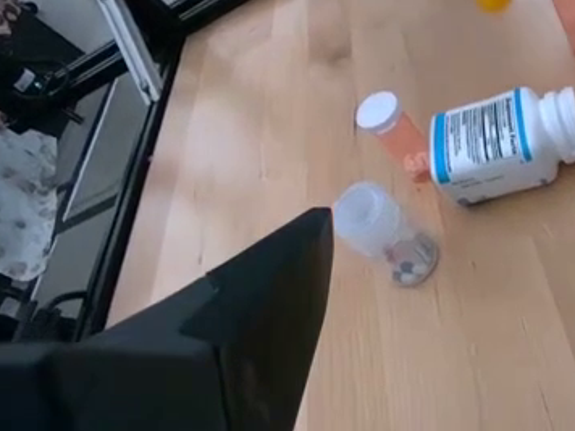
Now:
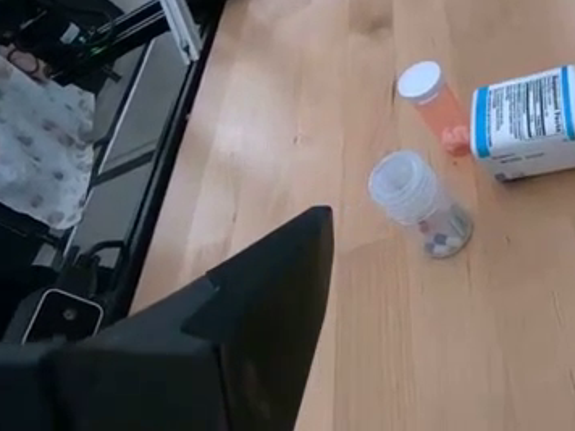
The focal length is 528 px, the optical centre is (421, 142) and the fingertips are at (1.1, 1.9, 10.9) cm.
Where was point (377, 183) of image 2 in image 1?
[340, 215]
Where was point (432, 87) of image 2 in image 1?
[389, 117]
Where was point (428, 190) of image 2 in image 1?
[392, 219]
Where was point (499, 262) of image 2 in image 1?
[466, 286]
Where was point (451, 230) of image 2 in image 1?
[417, 257]
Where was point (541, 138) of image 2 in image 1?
[499, 160]
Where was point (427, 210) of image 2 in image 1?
[391, 239]
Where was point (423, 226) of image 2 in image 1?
[389, 255]
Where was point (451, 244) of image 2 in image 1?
[418, 272]
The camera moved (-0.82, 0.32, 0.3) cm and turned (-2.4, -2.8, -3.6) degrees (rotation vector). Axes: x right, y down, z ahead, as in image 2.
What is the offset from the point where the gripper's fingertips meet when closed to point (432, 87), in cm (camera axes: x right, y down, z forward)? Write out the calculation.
In image 1: (389, 117)
Lens distortion: small
Corrected for the turn = (389, 117) rotated by (2.4, 2.8, 3.6) degrees = (417, 94)
Shift in x = 417 - 432 = -15 px
Pixels from centre = 417 - 421 = -4 px
Depth = (focal length * move right - pixels from centre * move ahead) / shift = (528 * (-0.82) - (-4) * 0.3) / (-15) = (-432.96 - (-1.2)) / (-15) = -431.76 / (-15) = 28.8 cm
Right of the camera = (x - centre x) * depth / focal length = (432 - 421) * 28.8 / 528 = 0.6 cm
Down from the camera = (y - centre y) * depth / focal length = (87 - 142) * 28.8 / 528 = -3.0 cm
Offset = (right, down, depth) - fingertips = (0.6, -3.0, 28.8) - (1.1, 1.9, 10.9) = (-0.5, -4.9, 17.9) cm
If I closed now, would that point be between the fingertips? no
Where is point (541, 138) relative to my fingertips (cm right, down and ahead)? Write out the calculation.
In image 1: (499, 160)
Lens distortion: small, but there's too little parallax to triangulate reliably
Depth: about 26.3 cm
Right of the camera = (x - centre x) * depth / focal length = (541 - 421) * 26.3 / 528 = 6.0 cm
Down from the camera = (y - centre y) * depth / focal length = (138 - 142) * 26.3 / 528 = -0.2 cm
Offset = (right, down, depth) - fingertips = (6.0, -0.2, 26.3) - (1.1, 1.9, 10.9) = (4.9, -2.1, 15.4) cm
If I closed now, would that point be between the fingertips? no
